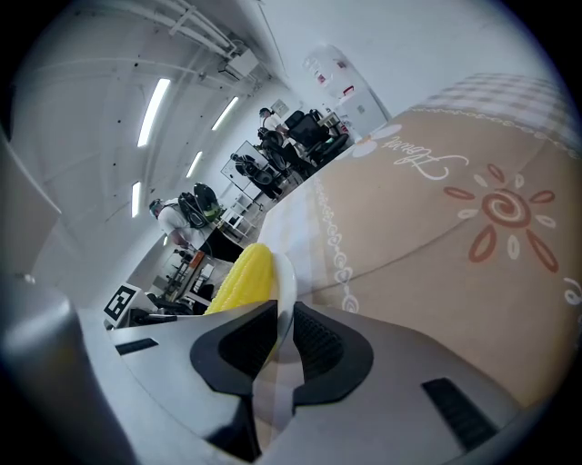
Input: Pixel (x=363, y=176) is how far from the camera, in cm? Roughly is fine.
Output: about 18 cm
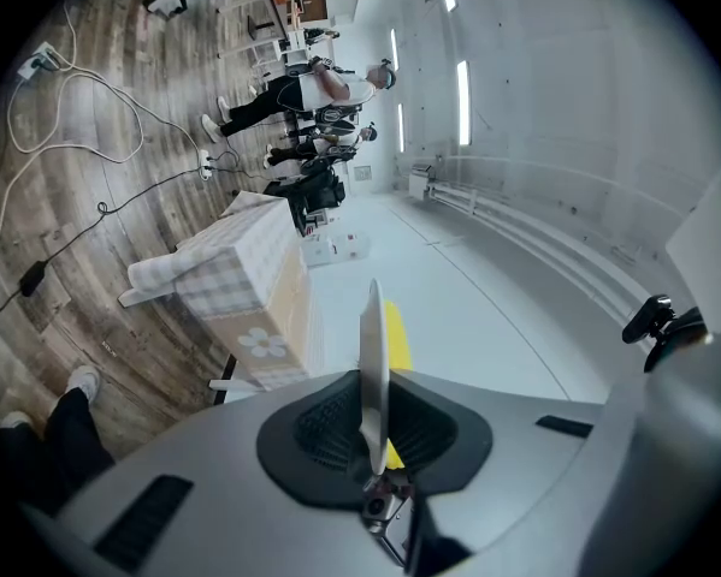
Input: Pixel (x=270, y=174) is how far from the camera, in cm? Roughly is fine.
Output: about 244 cm
